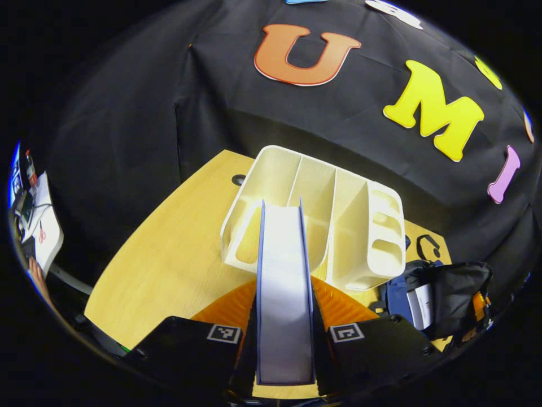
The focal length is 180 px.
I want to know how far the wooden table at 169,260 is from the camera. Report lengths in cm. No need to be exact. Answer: 30 cm.
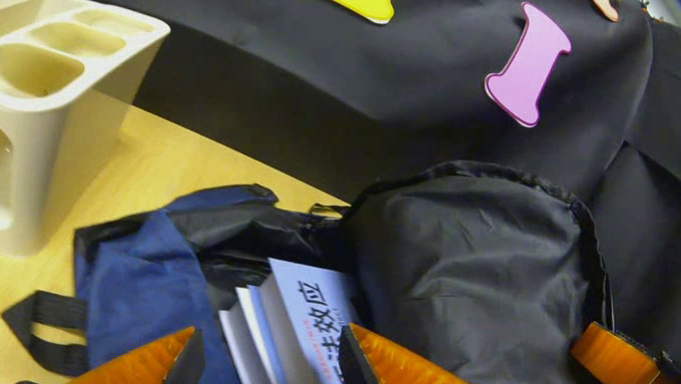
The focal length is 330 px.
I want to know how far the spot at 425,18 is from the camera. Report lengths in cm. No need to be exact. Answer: 45 cm.
